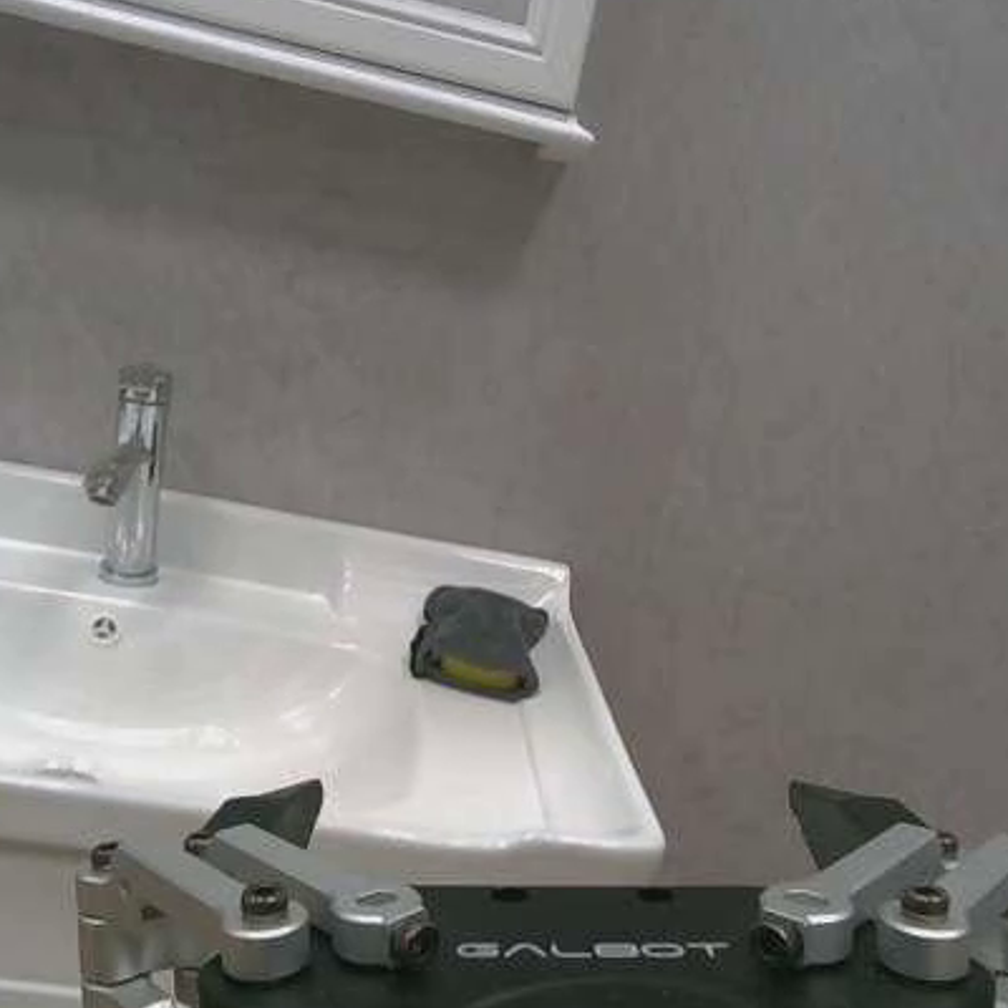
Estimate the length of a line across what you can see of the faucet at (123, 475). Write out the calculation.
Actual size ≈ 18.9 cm
Endpoints: (116, 582), (132, 366)
Size in the image = √((132 − 116)² + (582 − 366)²) = 217 px
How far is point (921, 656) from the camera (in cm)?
99.7
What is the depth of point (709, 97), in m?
0.821
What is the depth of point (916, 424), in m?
0.920
